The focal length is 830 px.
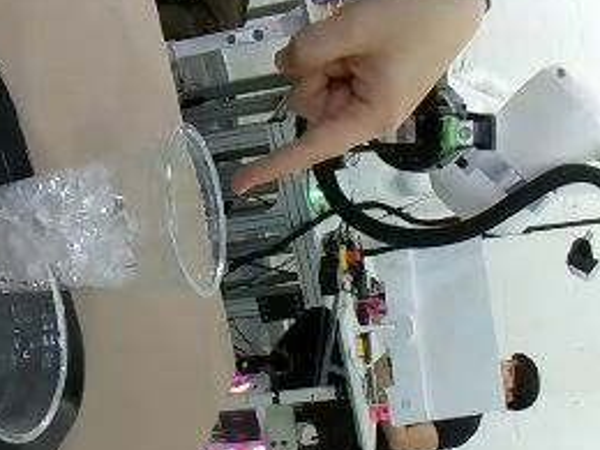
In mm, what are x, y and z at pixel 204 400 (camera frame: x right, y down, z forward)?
(-104, 189, 884)

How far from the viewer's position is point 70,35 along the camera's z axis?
25.99 inches

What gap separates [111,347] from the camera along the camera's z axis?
66.5cm

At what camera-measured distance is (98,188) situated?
414mm

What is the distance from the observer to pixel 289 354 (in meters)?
3.12

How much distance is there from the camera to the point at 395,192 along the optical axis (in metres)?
2.66

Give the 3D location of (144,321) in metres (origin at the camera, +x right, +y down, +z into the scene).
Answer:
(-0.141, 0.086, 0.742)

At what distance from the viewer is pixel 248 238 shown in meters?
2.70

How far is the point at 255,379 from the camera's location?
2.91m

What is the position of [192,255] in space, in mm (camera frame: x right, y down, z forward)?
(-59, 16, 453)

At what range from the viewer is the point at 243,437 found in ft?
9.79

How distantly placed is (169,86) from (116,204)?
51.5cm

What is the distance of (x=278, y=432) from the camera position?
10.189 feet
